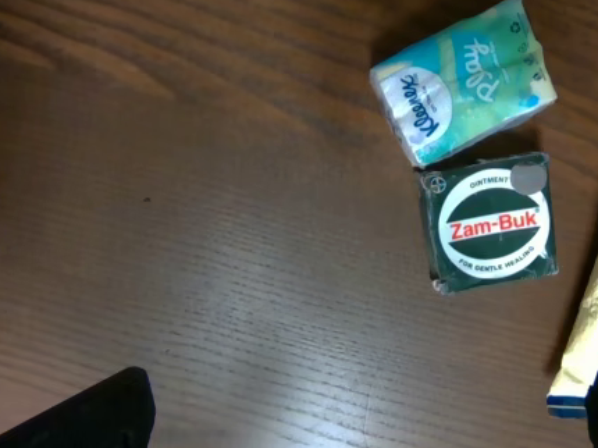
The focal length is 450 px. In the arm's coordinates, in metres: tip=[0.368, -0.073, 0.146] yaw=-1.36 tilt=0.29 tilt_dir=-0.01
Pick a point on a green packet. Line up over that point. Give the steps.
Green packet: at (463, 84)
Going straight down, the gripper lands at: (346, 248)
Gap right in the picture ≈ 0.051 m
Gap up in the picture ≈ 0.082 m
Picture right, in the arm's axes = (cos(yaw), sin(yaw)) = (cos(-1.36), sin(-1.36)) = (0.209, -0.978)
Picture up, in the arm's axes = (-sin(yaw), cos(yaw)) = (0.978, 0.209)
Move = gap right × picture right + gap up × picture up = 0.051 × (0.209, -0.978) + 0.082 × (0.978, 0.209) = (0.091, -0.033) m
New position = tip + move = (0.368, -0.073) + (0.091, -0.033) = (0.459, -0.106) m
Distance to move = √(0.091² + (-0.033)²) = 0.097 m
Lined up before moving (within 0.02 m)? 0.097 ≥ 0.02, so no
